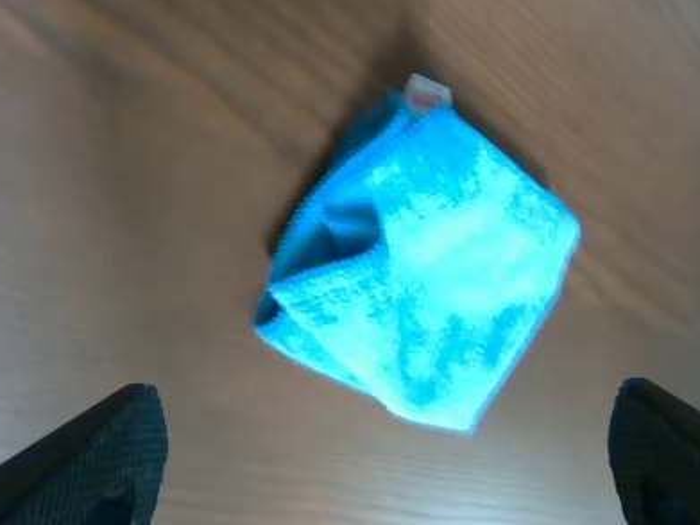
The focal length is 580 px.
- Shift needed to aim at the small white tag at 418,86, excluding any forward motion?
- right 19 mm and up 2 mm
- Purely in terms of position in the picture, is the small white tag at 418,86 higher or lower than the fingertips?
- higher
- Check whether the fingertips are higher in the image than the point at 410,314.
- no
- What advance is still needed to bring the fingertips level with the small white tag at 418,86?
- 192 mm
